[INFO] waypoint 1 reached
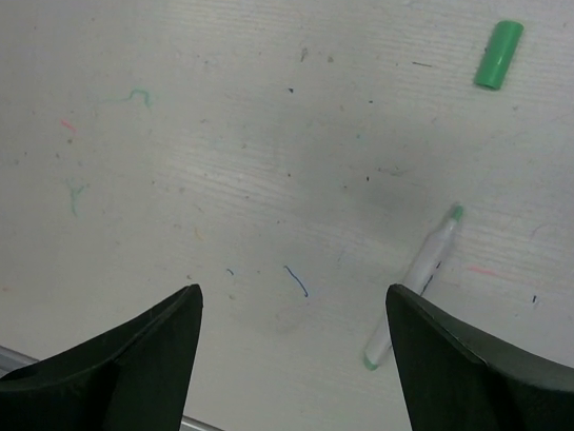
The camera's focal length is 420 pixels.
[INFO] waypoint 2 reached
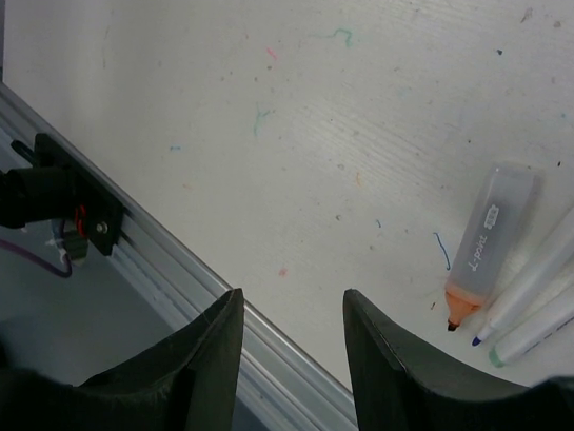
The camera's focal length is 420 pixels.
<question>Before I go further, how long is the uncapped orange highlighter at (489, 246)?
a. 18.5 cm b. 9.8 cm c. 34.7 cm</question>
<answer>b</answer>
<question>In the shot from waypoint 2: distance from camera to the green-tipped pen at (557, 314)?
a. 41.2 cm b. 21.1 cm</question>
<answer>b</answer>
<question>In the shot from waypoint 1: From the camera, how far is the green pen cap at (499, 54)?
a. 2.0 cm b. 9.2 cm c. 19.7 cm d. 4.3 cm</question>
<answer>c</answer>
